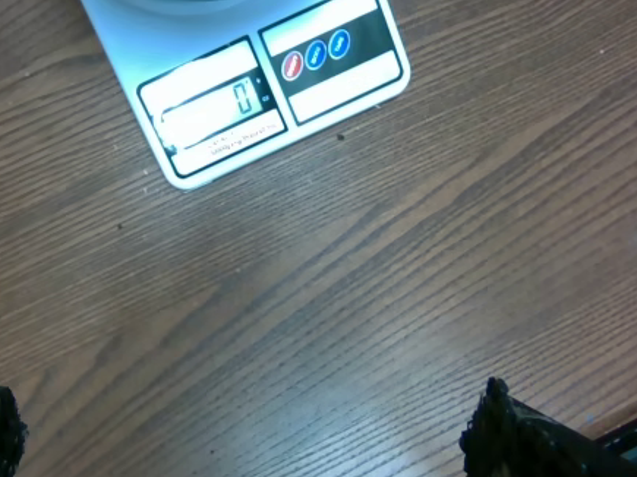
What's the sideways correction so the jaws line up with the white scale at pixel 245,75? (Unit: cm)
0.5cm to the left
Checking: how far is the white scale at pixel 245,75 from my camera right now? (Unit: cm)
about 26.0cm
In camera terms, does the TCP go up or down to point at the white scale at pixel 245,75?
up
